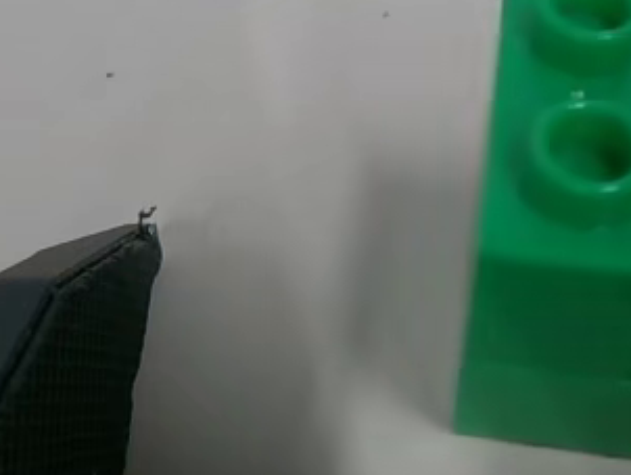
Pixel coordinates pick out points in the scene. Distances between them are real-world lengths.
<question>Point (489, 440) and point (274, 208): distance?</question>
<answer>The distance is about 42mm.</answer>
<question>Which one is farther, camera-wise: point (274, 208) or point (567, 394)?</question>
<answer>Point (274, 208) is farther.</answer>
<question>What distance is point (602, 61) from the camera at?</question>
<answer>The depth is 73mm.</answer>
<question>So how far away from us is point (266, 220) in this picture?</question>
<answer>Point (266, 220) sits about 112mm away.</answer>
<question>Can you tell how far point (372, 47) is from the camera?</question>
<answer>128mm, roughly.</answer>
